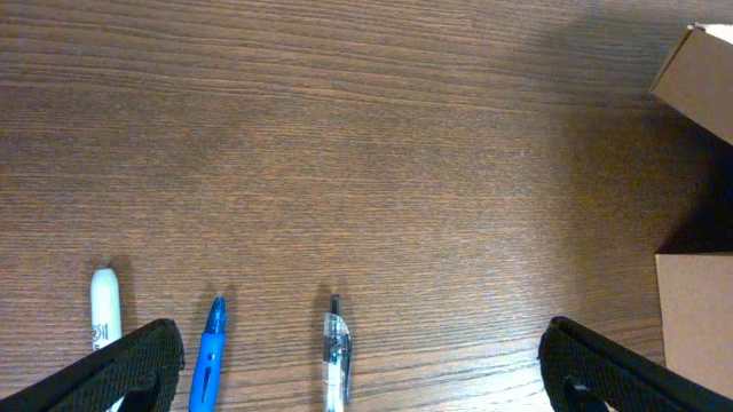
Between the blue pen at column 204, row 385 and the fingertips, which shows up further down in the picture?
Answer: The blue pen at column 204, row 385
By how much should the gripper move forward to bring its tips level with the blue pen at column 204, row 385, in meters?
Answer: 0.046 meters
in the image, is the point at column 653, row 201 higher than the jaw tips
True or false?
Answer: True
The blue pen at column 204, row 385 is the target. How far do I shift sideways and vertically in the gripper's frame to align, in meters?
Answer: Left: 0.075 meters, then down: 0.077 meters
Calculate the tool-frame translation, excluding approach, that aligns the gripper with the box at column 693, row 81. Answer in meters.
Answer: Right: 0.183 meters, then up: 0.044 meters
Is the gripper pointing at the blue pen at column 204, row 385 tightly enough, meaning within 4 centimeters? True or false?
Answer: False
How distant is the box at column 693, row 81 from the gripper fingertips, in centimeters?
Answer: 23.9 centimeters
